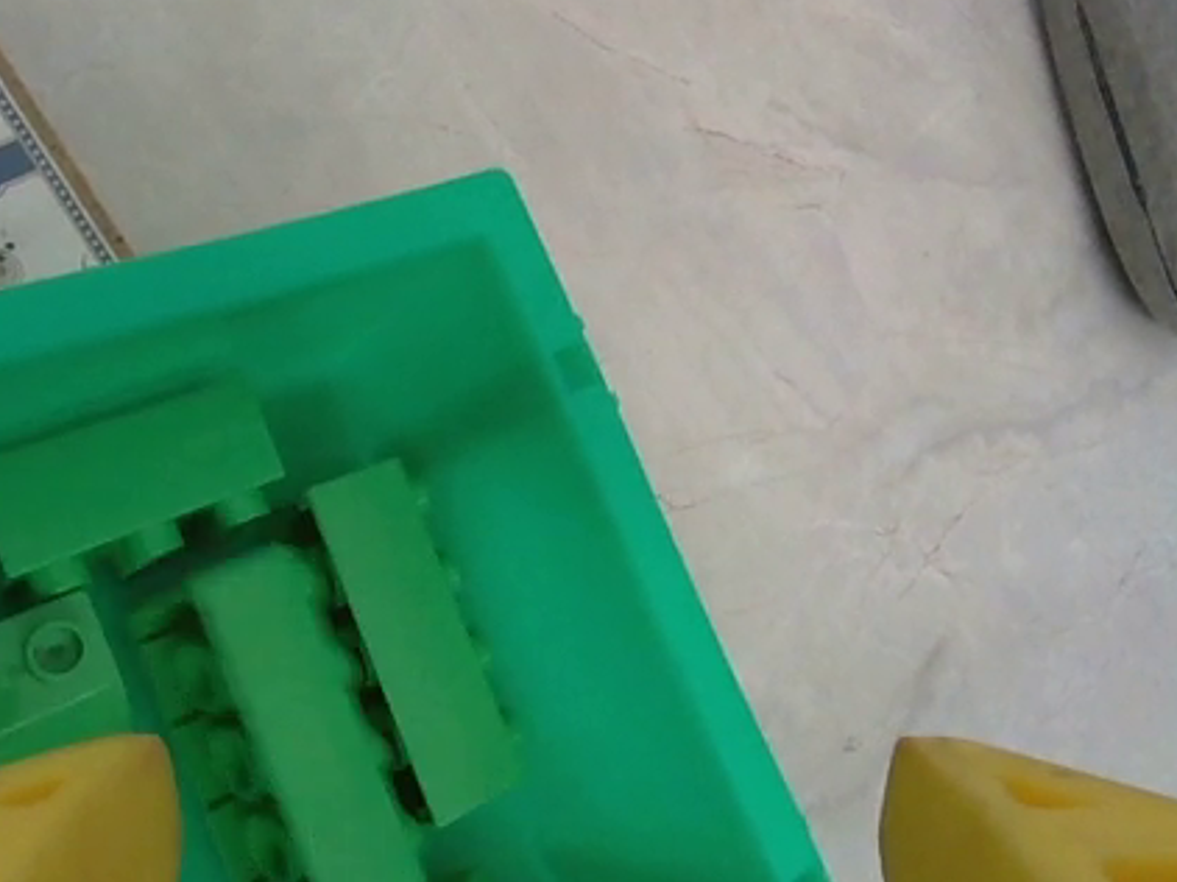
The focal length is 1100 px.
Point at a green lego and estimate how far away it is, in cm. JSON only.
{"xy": [20, 688], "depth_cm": 16.8}
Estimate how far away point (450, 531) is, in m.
0.208
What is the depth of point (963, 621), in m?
0.305
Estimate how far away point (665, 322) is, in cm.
28.5
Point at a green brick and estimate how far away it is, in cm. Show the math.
Location: (456, 735)
Endpoints: (351, 475), (482, 802)
Span in the image = sqrt((482 - 351)**2 + (802 - 475)**2) = 352 px
Actual span ~ 6.3 cm
Depth = focal length * actual span / span in the image = 1100 * 6.3 / 352 = 19.7 cm
